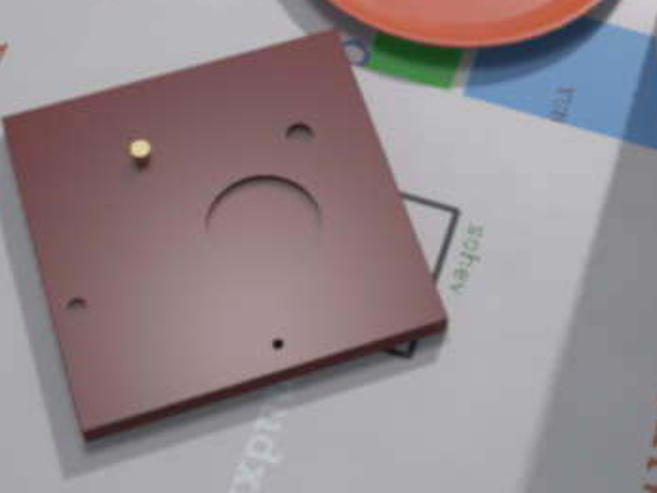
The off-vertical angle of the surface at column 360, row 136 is 90°.
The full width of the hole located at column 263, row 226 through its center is 5 cm.
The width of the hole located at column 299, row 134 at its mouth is 1 cm.
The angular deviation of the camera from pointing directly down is 26°.
